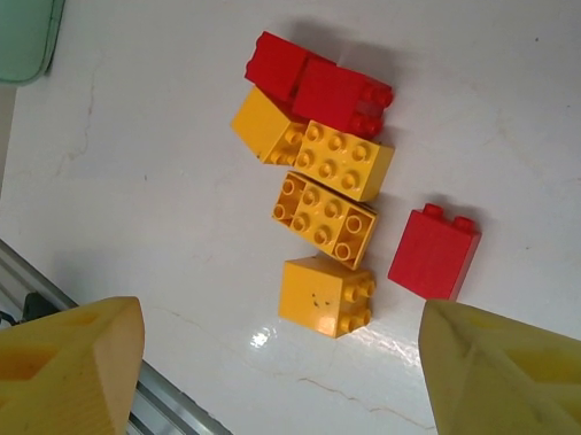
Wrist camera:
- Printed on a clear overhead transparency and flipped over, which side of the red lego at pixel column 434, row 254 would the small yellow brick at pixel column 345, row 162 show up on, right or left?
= right
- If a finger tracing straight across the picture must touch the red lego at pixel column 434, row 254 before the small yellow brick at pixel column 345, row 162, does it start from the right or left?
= right
